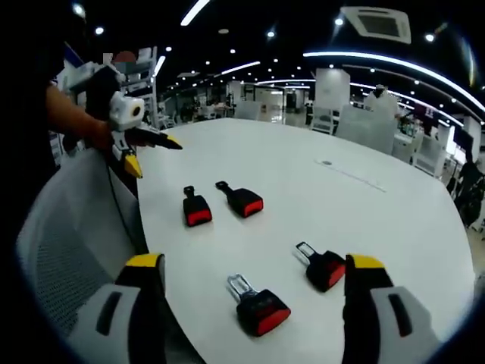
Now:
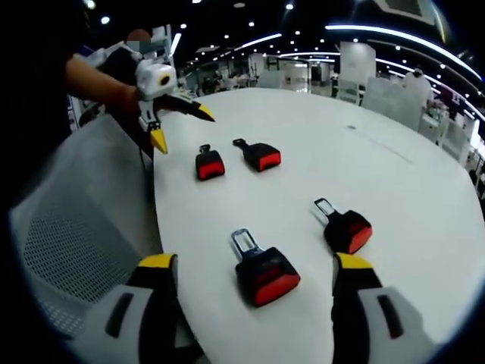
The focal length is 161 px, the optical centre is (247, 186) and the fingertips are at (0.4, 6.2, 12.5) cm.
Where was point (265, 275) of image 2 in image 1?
[263, 311]
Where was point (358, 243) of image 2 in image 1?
[335, 278]
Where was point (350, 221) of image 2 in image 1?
[328, 261]
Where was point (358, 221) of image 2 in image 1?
[334, 260]
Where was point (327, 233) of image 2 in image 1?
[309, 273]
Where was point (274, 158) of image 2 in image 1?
[257, 205]
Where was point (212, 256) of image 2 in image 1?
[213, 299]
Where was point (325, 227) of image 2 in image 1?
[307, 268]
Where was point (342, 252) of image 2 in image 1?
[323, 286]
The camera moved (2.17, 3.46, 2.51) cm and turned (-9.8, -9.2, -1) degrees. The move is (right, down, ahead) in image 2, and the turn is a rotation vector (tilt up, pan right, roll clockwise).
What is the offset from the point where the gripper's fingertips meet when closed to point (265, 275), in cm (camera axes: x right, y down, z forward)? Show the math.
Match in image 1: (263, 311)
Lens distortion: significant, but it mostly cancels in the depth
With the camera's turn undone = (263, 311) rotated by (9.8, 9.2, 1) degrees = (285, 275)
Parallax in x = 285 − 265 = 20 px
Pixels from centre = 285 − 247 = 38 px
Depth = (focal length × move right − pixels from centre × move ahead) ÷ parallax = (161 × 2.17 − 38 × 2.51) ÷ 20 = (349.37 − 95.38) ÷ 20 = 253.99 ÷ 20 = 12.7 cm
Right of the camera ≈ 1.6 cm
Down from the camera ≈ 8.0 cm
From the fingertips = (right, down, depth) − fingertips = (1.6, 8.0, 12.7) − (0.4, 6.2, 12.5) = (1.2, 1.8, 0.2) cm
Would closing now pinch that exact spot? no
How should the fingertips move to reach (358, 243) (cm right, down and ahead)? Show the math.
Match in image 1: (335, 278)
Lens distortion: too large to triangulate
Estimated depth ≈ 13.3 cm
Right of the camera ≈ 11.9 cm
Down from the camera ≈ 6.1 cm
From the fingertips = (right, down, depth) − fingertips = (11.9, 6.1, 13.3) − (0.4, 6.2, 12.5) = (11.5, -0.1, 0.8) cm
Would closing now pinch that exact spot? no
